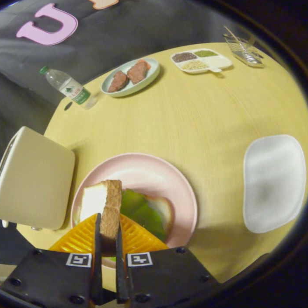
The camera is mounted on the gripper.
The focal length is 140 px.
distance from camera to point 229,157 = 20 centimeters
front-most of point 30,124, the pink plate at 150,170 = the pink plate at 150,170
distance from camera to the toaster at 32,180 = 19 centimeters
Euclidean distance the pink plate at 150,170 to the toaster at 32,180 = 21 centimeters
